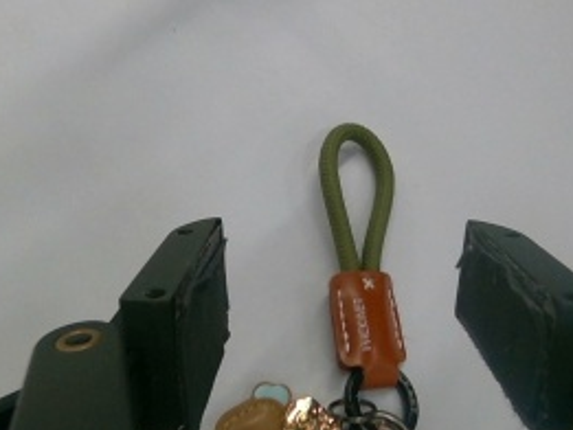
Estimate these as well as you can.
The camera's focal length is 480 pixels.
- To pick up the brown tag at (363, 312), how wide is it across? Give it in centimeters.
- Close to 2.2 centimeters.
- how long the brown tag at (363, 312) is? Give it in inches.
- It measures roughly 1.6 inches.
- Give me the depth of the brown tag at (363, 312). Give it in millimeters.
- Maybe 160 millimeters.
